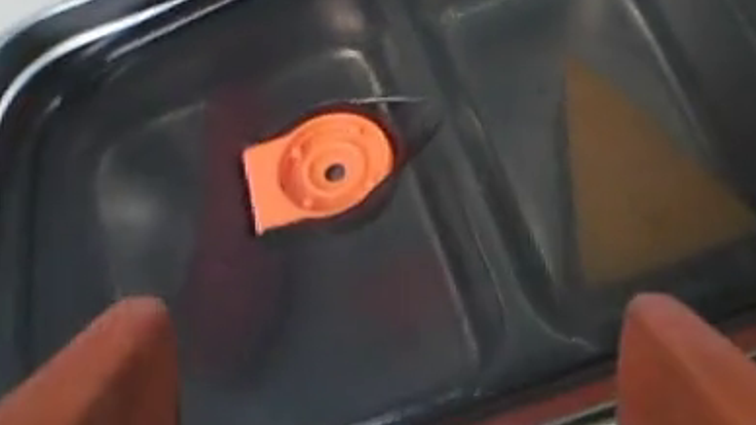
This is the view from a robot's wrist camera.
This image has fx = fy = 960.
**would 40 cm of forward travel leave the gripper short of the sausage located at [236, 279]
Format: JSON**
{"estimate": false}

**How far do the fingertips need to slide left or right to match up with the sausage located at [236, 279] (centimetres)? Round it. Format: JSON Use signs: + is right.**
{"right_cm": -5}

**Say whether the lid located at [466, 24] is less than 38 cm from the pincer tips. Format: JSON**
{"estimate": true}

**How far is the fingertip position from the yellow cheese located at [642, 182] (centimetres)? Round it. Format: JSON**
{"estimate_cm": 18}

